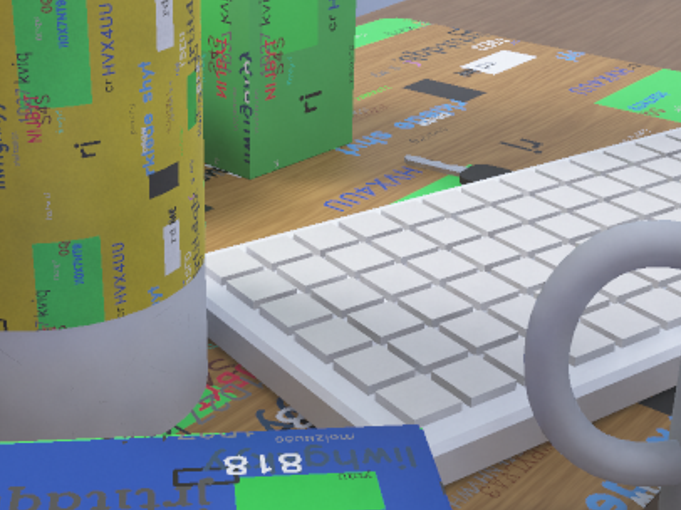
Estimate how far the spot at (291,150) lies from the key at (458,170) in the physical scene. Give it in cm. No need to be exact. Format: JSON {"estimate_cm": 7}
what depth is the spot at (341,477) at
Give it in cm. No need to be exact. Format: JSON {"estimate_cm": 26}
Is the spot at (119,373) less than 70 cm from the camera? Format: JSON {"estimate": true}
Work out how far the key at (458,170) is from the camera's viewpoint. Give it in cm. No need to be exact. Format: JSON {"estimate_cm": 49}
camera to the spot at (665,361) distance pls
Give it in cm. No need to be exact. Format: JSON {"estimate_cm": 34}
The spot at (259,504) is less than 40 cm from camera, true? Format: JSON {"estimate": true}
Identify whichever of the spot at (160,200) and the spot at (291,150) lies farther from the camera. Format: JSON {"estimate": "spot at (291,150)"}
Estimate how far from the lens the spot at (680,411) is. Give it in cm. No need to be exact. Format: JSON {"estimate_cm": 27}
